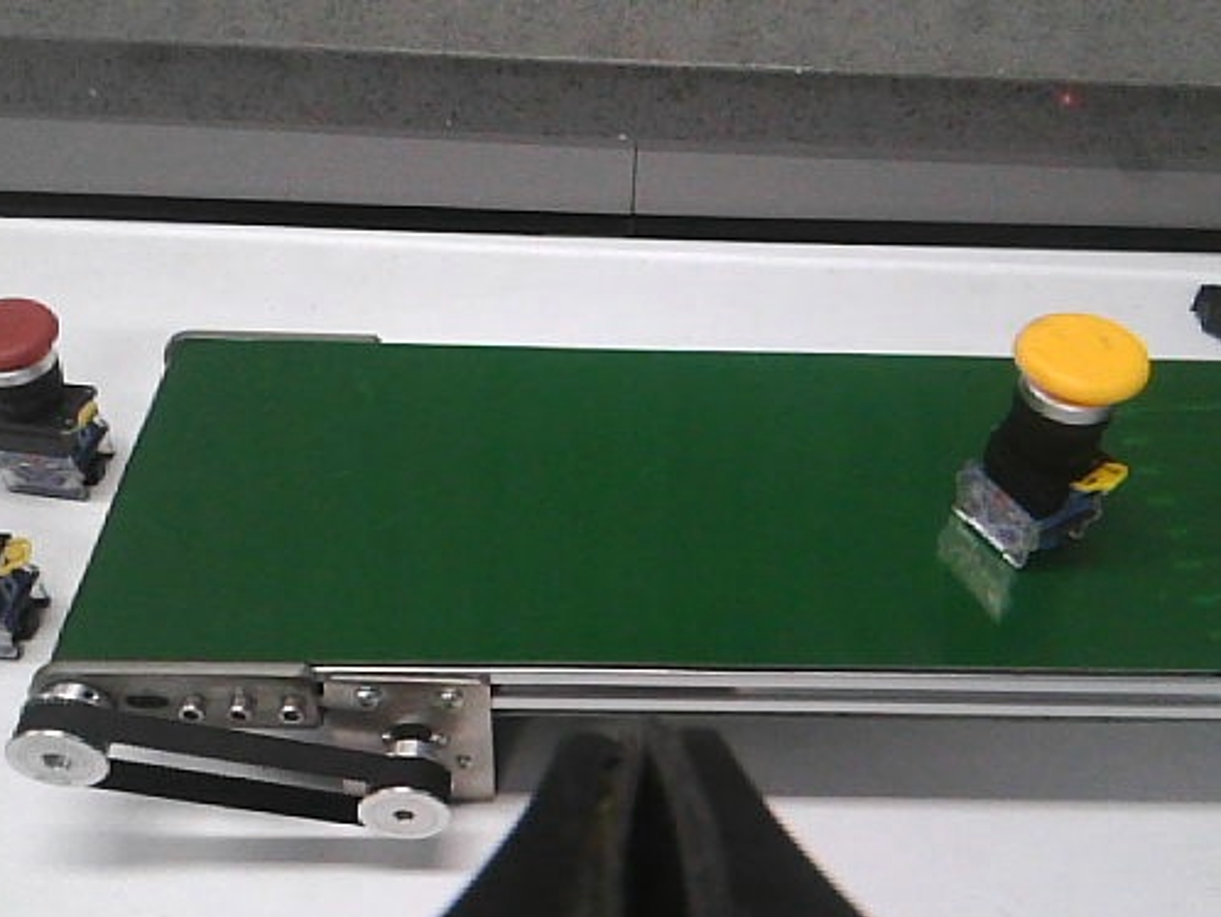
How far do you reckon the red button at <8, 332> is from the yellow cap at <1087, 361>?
Best guess: 36.7 centimetres.
